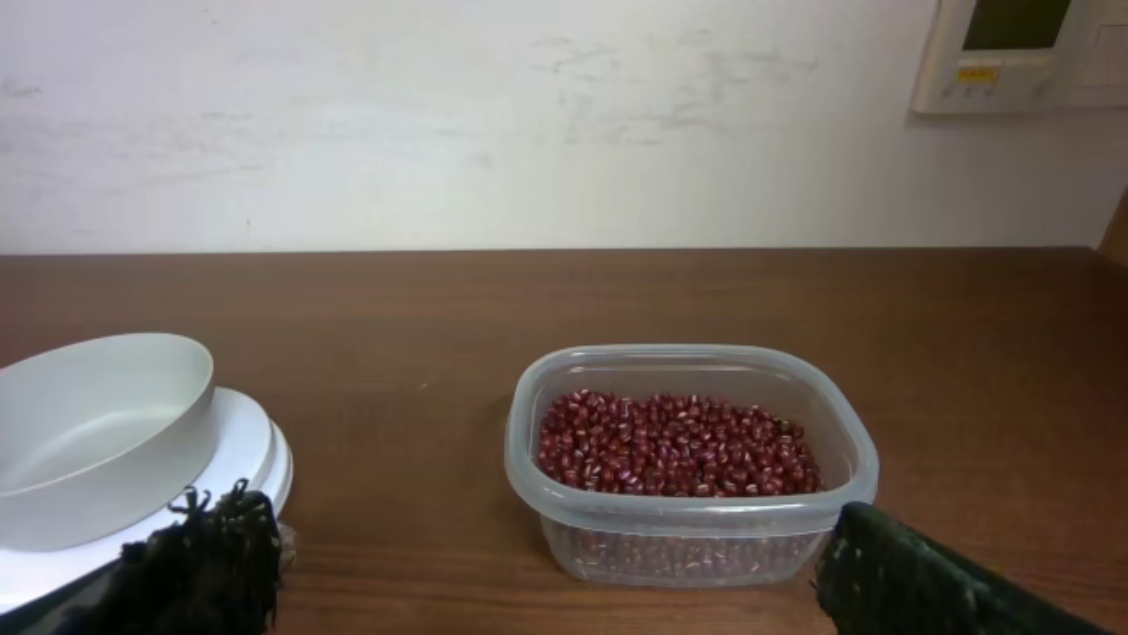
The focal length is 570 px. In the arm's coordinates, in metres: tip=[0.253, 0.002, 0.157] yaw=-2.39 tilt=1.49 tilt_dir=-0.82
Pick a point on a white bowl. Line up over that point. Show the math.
White bowl: pixel (108, 425)
Going straight down, the gripper lands: below the picture
Gap right in the picture ≈ -0.257 m
Gap up in the picture ≈ 0.180 m
Picture right, in the arm's axes = (cos(yaw), sin(yaw)) = (cos(-2.39), sin(-2.39)) = (-0.731, -0.683)
Picture up, in the arm's axes = (-sin(yaw), cos(yaw)) = (0.683, -0.731)
Move = gap right * picture right + gap up * picture up = -0.257 * (-0.731, -0.683) + 0.180 * (0.683, -0.731) = (0.311, 0.044) m
Target = tip + move = (0.253, 0.002) + (0.311, 0.044) = (0.564, 0.046) m
Distance to move = sqrt(0.311^2 + 0.044^2) = 0.314 m
Lined up to begin with (within 0.02 m)? 0.314 >= 0.02, so no
